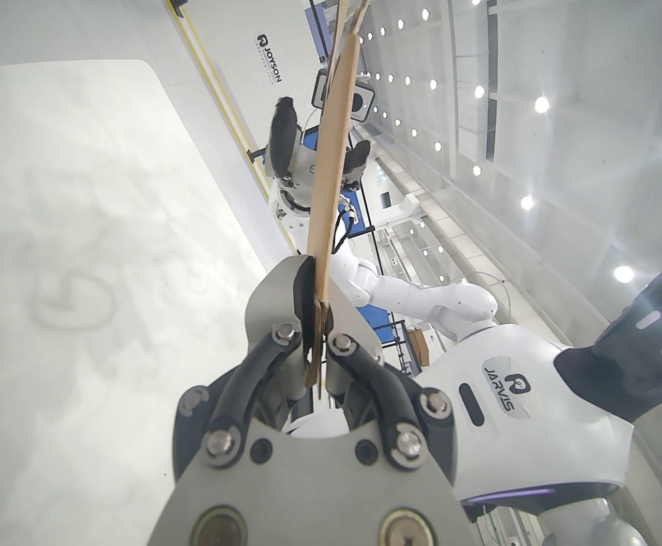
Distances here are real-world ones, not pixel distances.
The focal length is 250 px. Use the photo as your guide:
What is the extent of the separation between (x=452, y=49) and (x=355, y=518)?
5934 mm

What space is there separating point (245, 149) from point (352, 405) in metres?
3.165

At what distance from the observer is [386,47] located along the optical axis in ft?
17.648

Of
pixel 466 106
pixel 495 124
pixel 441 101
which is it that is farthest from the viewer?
pixel 441 101

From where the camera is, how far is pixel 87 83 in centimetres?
30.0

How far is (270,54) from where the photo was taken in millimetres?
2259

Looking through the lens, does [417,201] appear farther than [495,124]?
Yes

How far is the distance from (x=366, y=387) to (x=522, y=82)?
4825 millimetres

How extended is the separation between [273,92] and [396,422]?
3.106 meters

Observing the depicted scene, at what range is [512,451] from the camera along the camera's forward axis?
336 mm

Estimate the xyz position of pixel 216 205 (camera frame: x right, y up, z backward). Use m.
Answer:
(-0.237, 0.172, -0.584)

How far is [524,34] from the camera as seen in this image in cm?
273.7

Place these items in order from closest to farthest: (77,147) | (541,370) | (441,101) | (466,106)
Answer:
(77,147) → (541,370) → (466,106) → (441,101)

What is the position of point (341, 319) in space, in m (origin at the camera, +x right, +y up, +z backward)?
(0.010, -0.017, -0.100)

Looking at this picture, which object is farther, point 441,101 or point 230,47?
point 441,101

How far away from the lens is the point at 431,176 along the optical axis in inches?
222.85

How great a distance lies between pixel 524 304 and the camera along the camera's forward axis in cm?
418.2

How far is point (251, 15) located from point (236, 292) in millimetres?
2865

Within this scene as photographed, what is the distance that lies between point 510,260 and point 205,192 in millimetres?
5277

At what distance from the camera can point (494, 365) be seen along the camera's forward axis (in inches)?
15.84

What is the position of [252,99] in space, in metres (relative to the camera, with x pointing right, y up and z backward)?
(-0.667, 1.849, -2.504)

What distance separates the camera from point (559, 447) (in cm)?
31.2

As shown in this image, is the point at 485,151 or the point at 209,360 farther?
the point at 485,151
